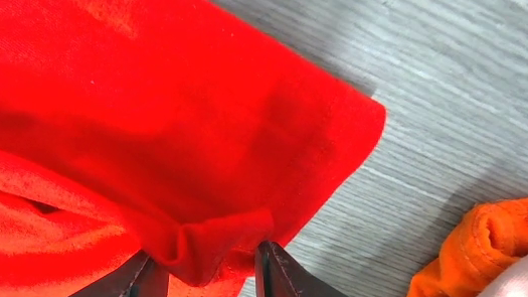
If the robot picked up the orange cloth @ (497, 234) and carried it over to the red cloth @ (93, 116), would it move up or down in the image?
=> up
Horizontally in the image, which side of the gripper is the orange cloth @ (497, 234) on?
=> right
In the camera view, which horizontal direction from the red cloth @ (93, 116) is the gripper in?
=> right
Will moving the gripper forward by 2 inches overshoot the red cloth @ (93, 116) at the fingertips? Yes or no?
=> Yes.
